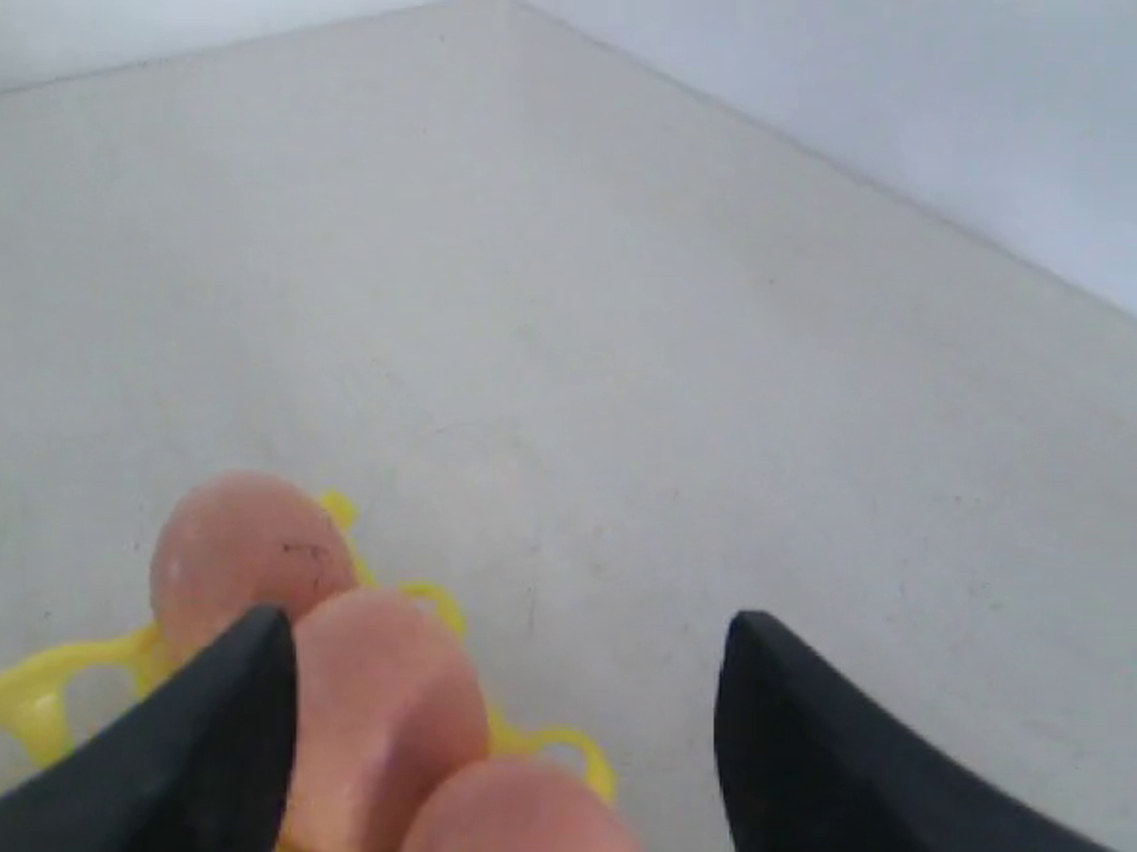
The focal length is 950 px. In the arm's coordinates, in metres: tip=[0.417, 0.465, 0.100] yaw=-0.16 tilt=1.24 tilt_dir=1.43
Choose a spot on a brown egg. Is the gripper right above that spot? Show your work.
Brown egg: pixel (245, 543)
Where the gripper would land: (524, 827)
Offset right in the picture ≈ -0.056 m
Offset up in the picture ≈ 0.060 m
Picture right, in the arm's axes = (cos(yaw), sin(yaw)) = (cos(-0.16), sin(-0.16)) = (0.987, -0.159)
Picture up, in the arm's axes = (-sin(yaw), cos(yaw)) = (0.159, 0.987)
Move = offset right × picture right + offset up × picture up = -0.056 × (0.987, -0.159) + 0.060 × (0.159, 0.987) = (-0.046, 0.068) m
New position = tip + move = (0.417, 0.465) + (-0.046, 0.068) = (0.371, 0.533) m
Distance to move = √((-0.046)² + 0.068²) = 0.082 m
Lined up (within 0.02 m)? 0.082 ≥ 0.02, so no
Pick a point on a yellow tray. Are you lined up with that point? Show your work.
Yellow tray: pixel (24, 702)
Where the gripper would land: (524, 827)
Offset right in the picture ≈ -0.111 m
Offset up in the picture ≈ 0.051 m
Picture right, in the arm's axes = (cos(yaw), sin(yaw)) = (cos(-0.16), sin(-0.16)) = (0.987, -0.159)
Picture up, in the arm's axes = (-sin(yaw), cos(yaw)) = (0.159, 0.987)
Move = offset right × picture right + offset up × picture up = -0.111 × (0.987, -0.159) + 0.051 × (0.159, 0.987) = (-0.101, 0.068) m
New position = tip + move = (0.417, 0.465) + (-0.101, 0.068) = (0.316, 0.533) m
Distance to move = √((-0.101)² + 0.068²) = 0.122 m
Lined up (within 0.02 m)? 0.122 ≥ 0.02, so no
